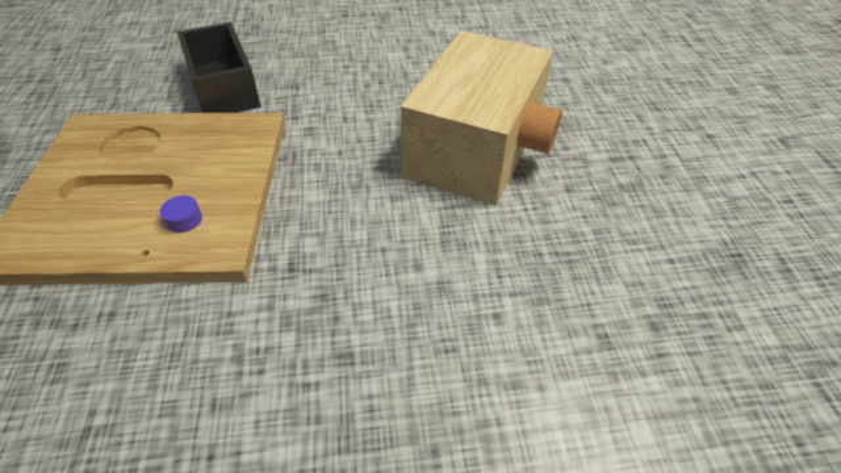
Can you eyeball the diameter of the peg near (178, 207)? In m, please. 0.023 m
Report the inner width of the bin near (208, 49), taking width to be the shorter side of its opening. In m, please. 0.037 m
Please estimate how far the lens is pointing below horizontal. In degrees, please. 48 deg
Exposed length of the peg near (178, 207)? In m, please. 0.011 m
